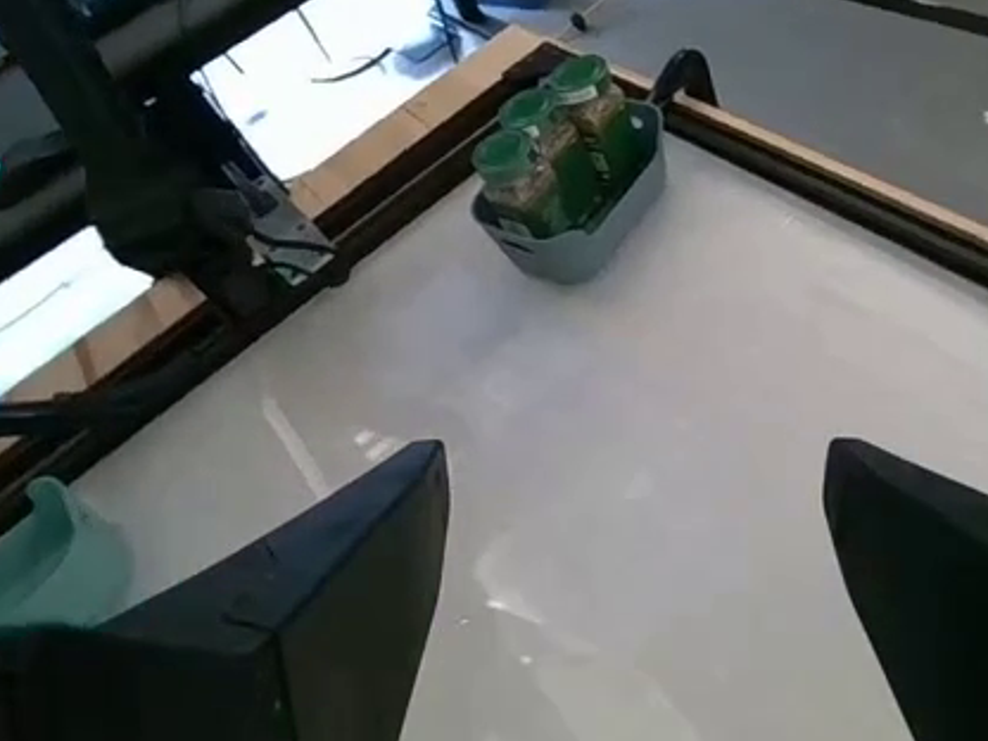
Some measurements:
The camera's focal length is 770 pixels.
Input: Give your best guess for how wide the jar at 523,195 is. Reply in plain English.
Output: About 5.1 cm across.
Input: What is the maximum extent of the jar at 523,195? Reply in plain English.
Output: Roughly 8.1 cm at its longest.
